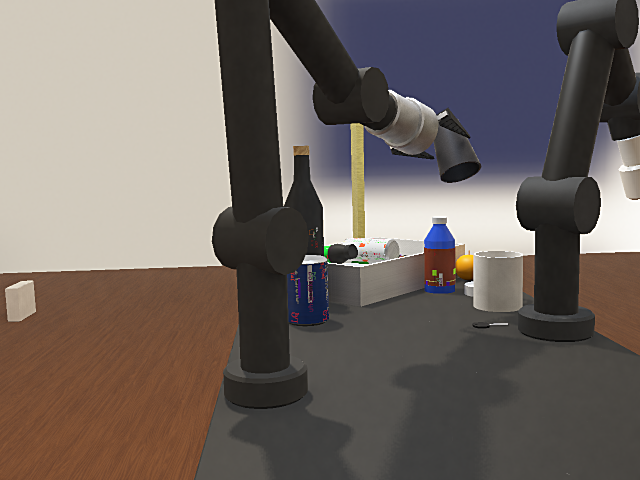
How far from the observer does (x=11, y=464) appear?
1.987 m

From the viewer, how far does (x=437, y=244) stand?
1264mm

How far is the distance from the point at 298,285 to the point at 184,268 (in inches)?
187.57

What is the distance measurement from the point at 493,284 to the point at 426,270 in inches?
7.91

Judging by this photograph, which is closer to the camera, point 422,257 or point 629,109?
point 629,109

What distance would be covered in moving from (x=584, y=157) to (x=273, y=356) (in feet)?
1.815

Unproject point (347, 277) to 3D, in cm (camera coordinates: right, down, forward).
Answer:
(5.2, 7.1, 119.5)

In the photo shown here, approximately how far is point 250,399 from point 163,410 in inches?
72.10

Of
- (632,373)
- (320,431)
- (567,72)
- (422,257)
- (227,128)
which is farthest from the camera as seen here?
(422,257)

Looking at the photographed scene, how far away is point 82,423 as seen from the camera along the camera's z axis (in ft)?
7.514

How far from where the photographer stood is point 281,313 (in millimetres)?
717

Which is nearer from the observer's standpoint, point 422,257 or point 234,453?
point 234,453

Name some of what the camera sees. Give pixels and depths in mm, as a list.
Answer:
- mug (498, 281): 1106 mm

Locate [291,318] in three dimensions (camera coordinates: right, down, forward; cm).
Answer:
(-4.8, 13.1, 105.5)

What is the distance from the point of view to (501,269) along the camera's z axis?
43.39 inches

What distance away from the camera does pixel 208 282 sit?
4.954 m

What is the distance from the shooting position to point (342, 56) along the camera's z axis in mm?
817

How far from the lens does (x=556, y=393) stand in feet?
2.380
